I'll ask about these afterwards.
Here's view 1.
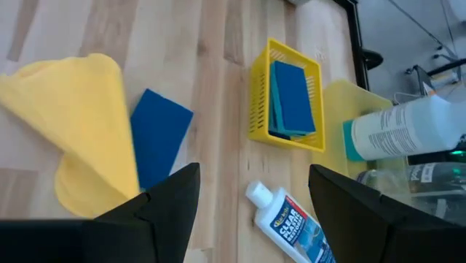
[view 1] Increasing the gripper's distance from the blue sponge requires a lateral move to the right.
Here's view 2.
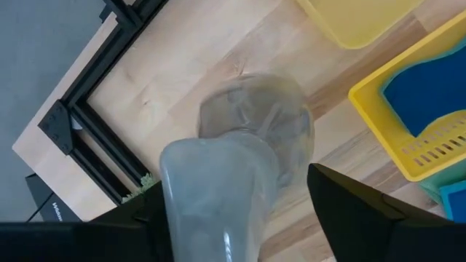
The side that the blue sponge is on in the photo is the right.
